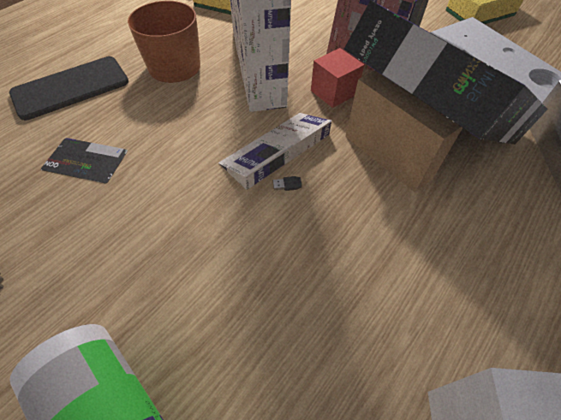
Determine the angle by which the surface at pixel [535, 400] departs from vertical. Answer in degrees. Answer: 90
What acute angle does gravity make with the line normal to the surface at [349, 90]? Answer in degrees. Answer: 90
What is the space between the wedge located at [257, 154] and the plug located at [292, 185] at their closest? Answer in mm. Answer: 12
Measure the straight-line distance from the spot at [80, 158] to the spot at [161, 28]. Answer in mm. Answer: 232
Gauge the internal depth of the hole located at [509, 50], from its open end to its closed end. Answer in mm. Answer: 4
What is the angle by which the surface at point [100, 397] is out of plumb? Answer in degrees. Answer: 63
